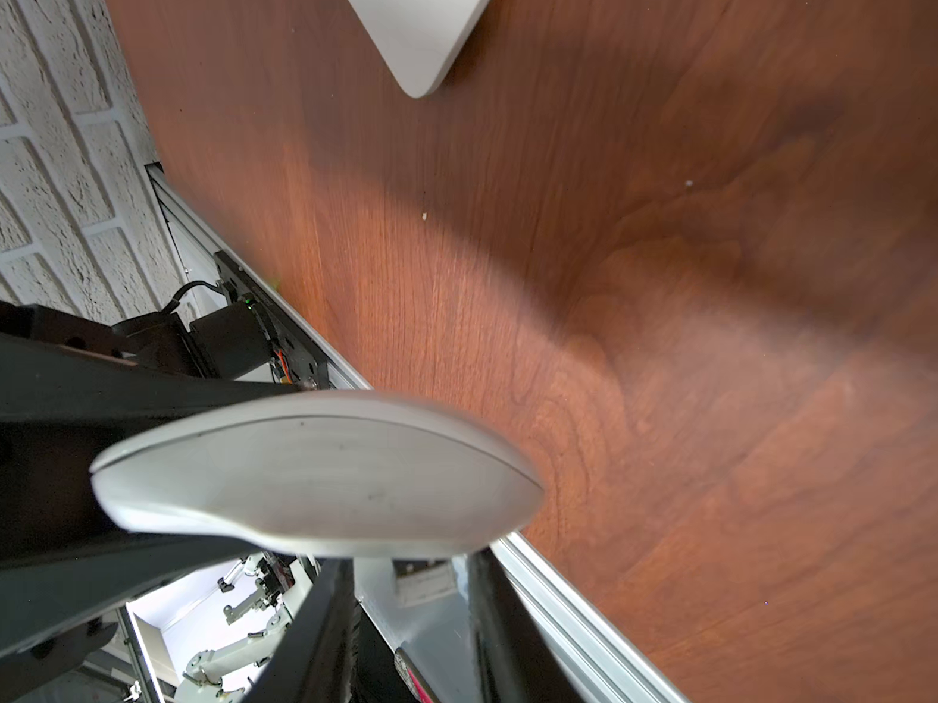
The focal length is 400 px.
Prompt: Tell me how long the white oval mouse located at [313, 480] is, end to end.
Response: 101 mm

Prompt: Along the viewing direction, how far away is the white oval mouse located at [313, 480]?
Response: 81 mm

